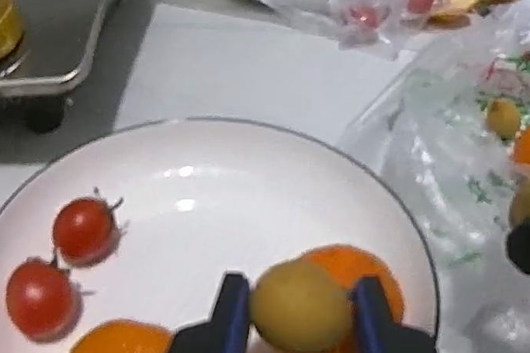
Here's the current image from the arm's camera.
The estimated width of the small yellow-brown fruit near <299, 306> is 25 mm.
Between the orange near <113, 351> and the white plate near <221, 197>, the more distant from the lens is the white plate.
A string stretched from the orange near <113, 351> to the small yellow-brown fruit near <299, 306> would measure 55 mm.
